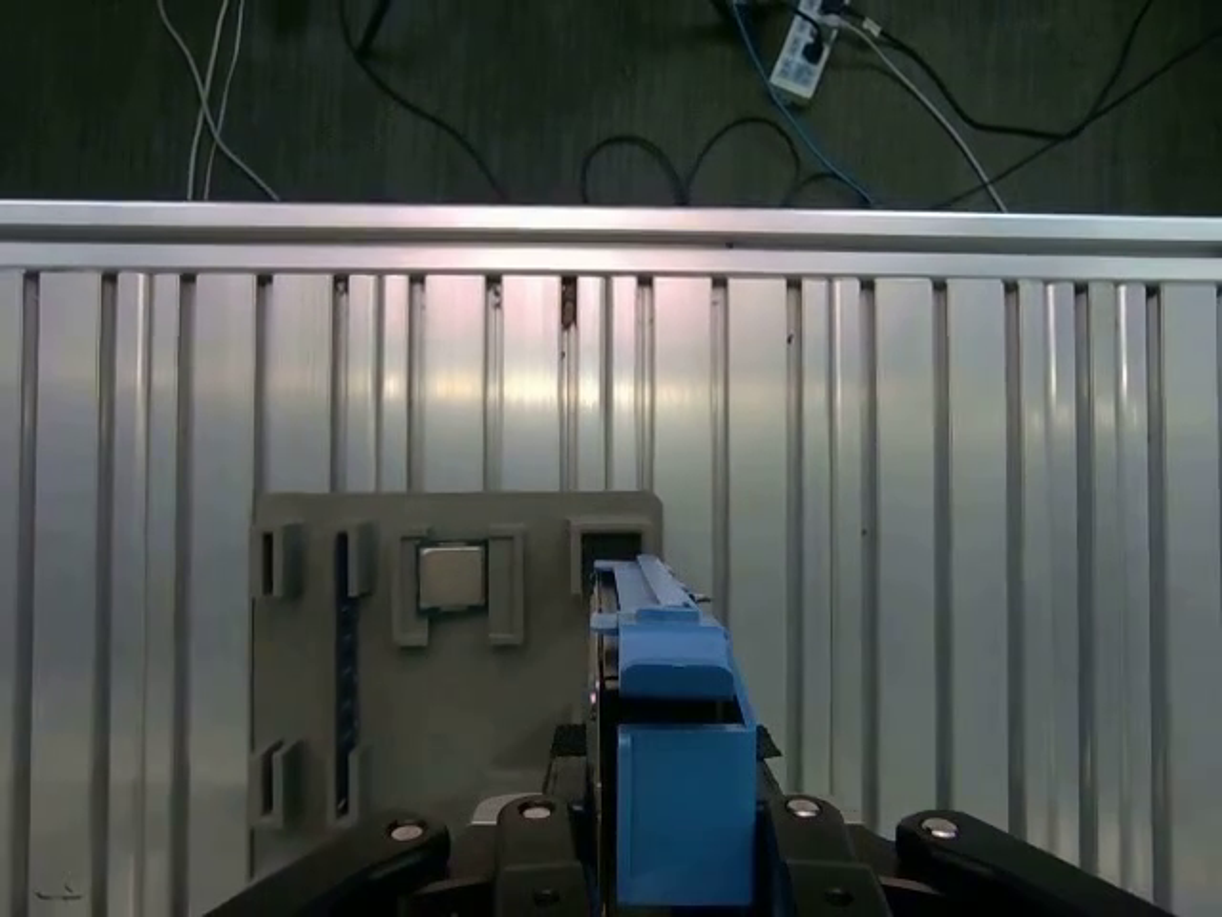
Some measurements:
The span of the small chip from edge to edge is 33 mm.
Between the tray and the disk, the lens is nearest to the disk.
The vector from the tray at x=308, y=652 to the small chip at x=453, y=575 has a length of 85 mm.
